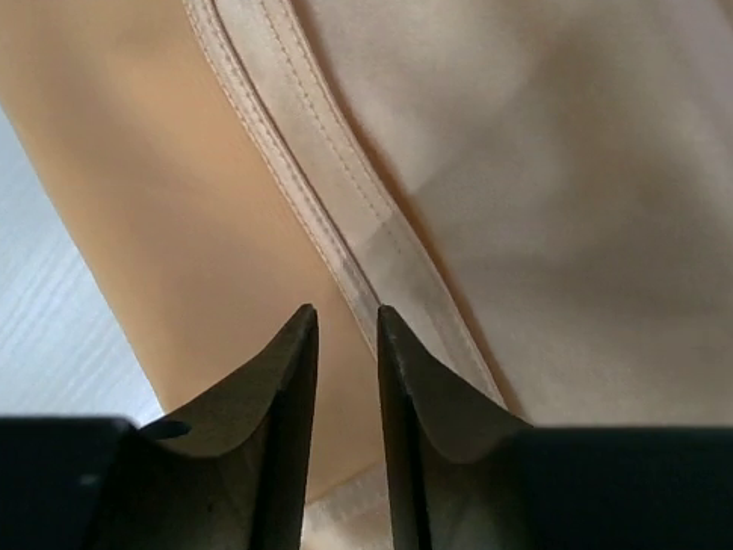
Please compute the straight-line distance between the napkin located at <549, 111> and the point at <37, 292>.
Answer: 17.4 cm
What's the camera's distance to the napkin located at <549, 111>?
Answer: 12.6 cm
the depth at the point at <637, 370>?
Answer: 13.1 cm
